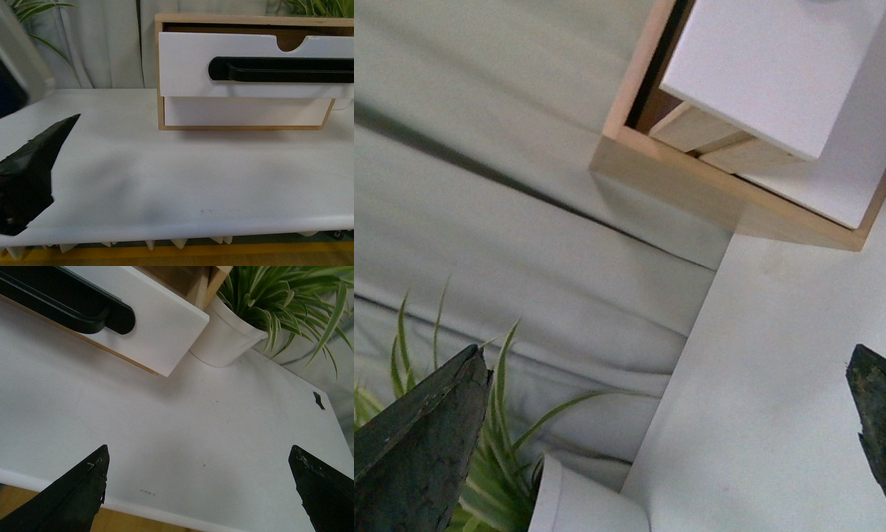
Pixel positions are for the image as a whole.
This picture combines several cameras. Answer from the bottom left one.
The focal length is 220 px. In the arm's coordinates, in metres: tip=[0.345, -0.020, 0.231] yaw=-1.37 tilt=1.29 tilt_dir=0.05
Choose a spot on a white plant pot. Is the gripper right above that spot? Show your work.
White plant pot: pixel (226, 334)
Where the gripper would land: (93, 531)
Error right in the picture ≈ 0.135 m
Error up in the picture ≈ 0.316 m
Picture right, in the arm's axes = (cos(yaw), sin(yaw)) = (cos(-1.37), sin(-1.37)) = (0.199, -0.980)
Picture up, in the arm's axes = (-sin(yaw), cos(yaw)) = (0.980, 0.199)
Move = error right × picture right + error up × picture up = 0.135 × (0.199, -0.980) + 0.316 × (0.980, 0.199) = (0.337, -0.069) m
New position = tip + move = (0.345, -0.020) + (0.337, -0.069) = (0.682, -0.089) m
Distance to move = √(0.337² + (-0.069)²) = 0.344 m
Lined up (within 0.02 m)? 0.344 ≥ 0.02, so no
